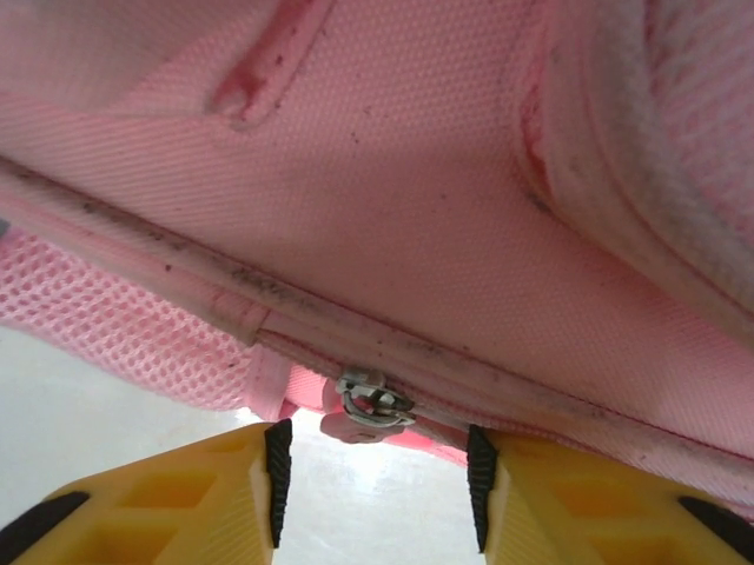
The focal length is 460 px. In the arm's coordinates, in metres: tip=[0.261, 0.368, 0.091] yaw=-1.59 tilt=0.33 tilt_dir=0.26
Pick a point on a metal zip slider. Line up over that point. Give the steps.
Metal zip slider: at (372, 405)
Spot straight below the gripper: (381, 448)
Offset right in the image ≈ 0.000 m
Offset up in the image ≈ 0.015 m
Image right, in the arm's axes = (cos(yaw), sin(yaw)) = (cos(-1.59), sin(-1.59)) = (-0.019, -1.000)
Image up, in the arm's axes = (-sin(yaw), cos(yaw)) = (1.000, -0.019)
Move = offset right × image right + offset up × image up = 0.000 × (-0.019, -1.000) + 0.015 × (1.000, -0.019) = (0.015, 0.000) m
New position = tip + move = (0.261, 0.368) + (0.015, 0.000) = (0.276, 0.368) m
Length of the move = √(0.015² + 0.000²) = 0.015 m
Lined up already (within 0.02 m)? 0.015 < 0.02, so yes
